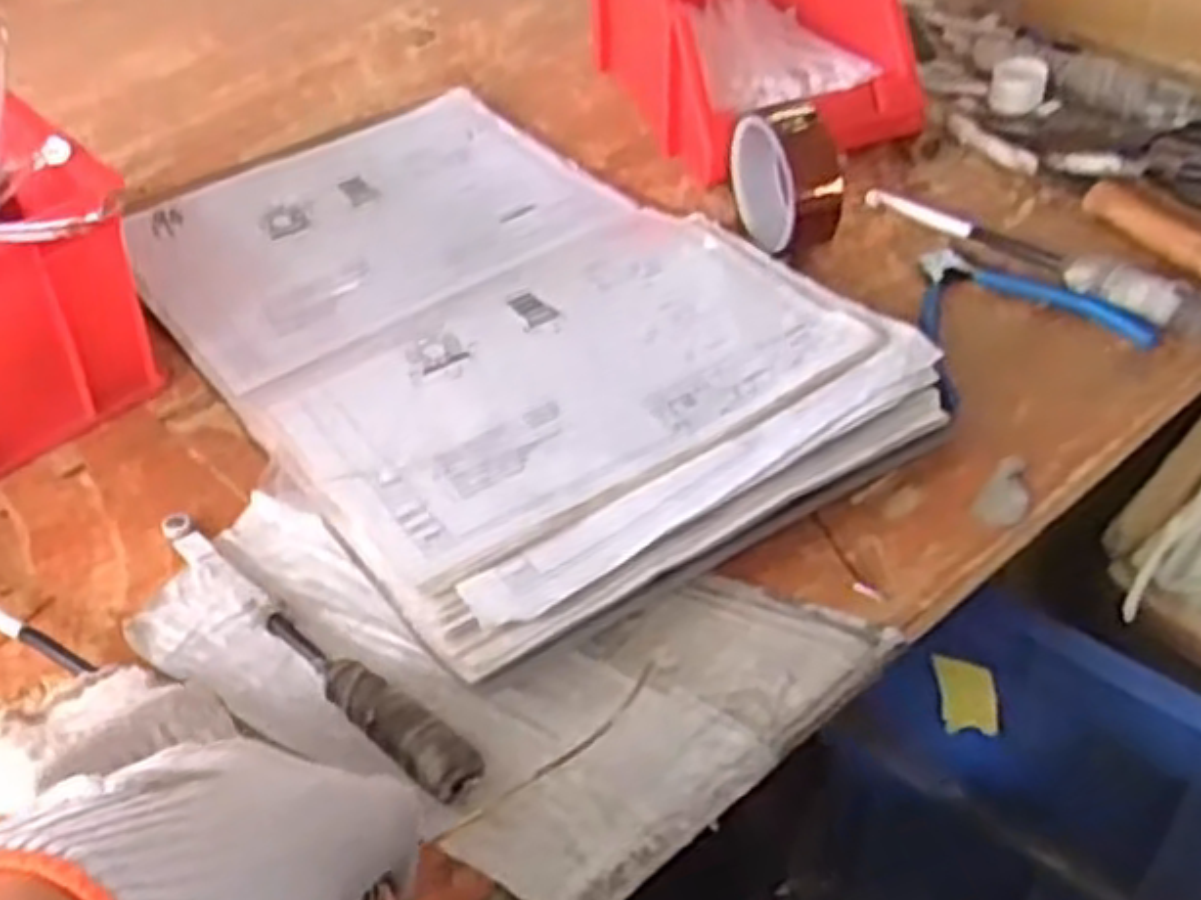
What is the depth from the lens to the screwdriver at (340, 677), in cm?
64.0
